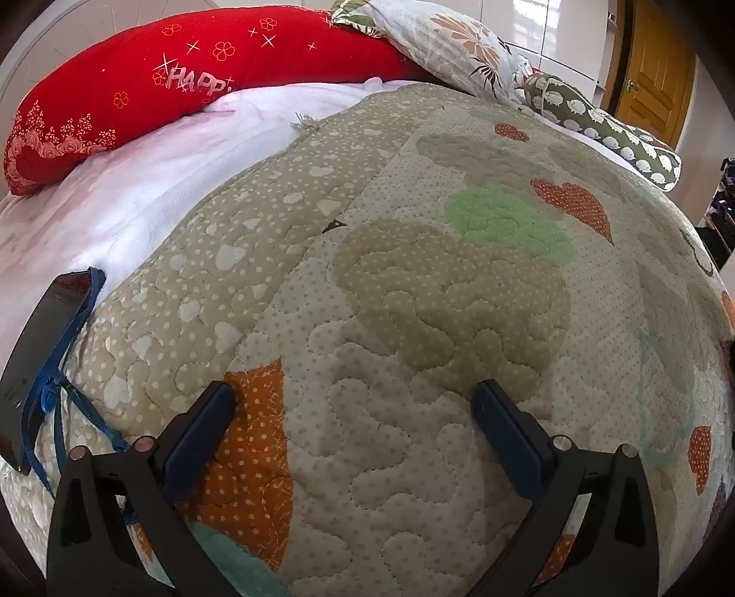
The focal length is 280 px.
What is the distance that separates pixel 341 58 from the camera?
371 mm

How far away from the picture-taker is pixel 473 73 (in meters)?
0.349

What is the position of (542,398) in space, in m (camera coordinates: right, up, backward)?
(0.084, -0.044, -0.101)

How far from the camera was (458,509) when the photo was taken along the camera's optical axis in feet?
0.261

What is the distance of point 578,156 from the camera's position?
0.795 feet

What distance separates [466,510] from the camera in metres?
0.079

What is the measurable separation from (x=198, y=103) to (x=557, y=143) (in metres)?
0.556

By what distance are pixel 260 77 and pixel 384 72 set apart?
0.233 metres

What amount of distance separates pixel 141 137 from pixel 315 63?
335mm

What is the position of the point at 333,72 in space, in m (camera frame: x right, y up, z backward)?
(-0.037, 0.412, -0.390)

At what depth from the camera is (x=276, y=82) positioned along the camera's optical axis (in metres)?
0.371

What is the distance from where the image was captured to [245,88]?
0.356 metres

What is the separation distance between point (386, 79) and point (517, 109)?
25.7cm

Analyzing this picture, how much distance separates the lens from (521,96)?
392 mm

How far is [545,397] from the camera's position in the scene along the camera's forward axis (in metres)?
0.101

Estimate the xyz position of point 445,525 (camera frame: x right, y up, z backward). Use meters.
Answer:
(0.034, -0.083, -0.076)
